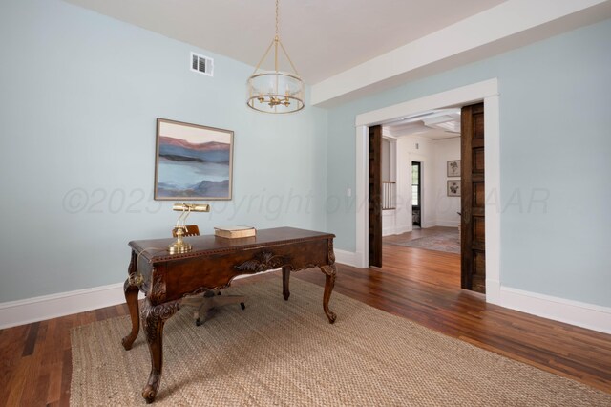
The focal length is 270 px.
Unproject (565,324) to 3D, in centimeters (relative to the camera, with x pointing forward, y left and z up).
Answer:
(242, -233, -108)

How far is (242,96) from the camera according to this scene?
3.84 m

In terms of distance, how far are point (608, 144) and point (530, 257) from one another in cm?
116

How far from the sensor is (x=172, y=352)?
6.32 ft

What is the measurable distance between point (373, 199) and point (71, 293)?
392 cm

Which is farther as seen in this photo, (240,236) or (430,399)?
(240,236)

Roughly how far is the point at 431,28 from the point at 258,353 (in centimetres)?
363

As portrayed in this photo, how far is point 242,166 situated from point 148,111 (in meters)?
1.30

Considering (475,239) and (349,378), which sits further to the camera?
(475,239)

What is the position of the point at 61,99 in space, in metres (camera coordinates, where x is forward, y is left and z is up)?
(2.57, 2.32, 0.98)

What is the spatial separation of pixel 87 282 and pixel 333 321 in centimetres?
248

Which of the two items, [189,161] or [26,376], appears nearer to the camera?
[26,376]

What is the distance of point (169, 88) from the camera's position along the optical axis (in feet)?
10.5

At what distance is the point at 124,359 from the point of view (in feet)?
5.98

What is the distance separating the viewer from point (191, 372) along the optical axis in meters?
1.70

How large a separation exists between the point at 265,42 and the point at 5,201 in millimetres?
3038

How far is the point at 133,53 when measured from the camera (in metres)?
2.97

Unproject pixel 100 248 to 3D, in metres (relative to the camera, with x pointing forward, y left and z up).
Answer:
(2.80, 2.12, -0.47)

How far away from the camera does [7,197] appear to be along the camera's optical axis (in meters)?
2.34

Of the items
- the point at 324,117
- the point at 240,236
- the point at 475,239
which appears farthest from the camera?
the point at 324,117

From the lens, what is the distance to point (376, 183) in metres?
4.35

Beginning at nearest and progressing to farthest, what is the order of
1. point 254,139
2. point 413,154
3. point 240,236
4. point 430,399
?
point 430,399 → point 240,236 → point 254,139 → point 413,154

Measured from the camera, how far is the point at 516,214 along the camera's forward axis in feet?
9.16
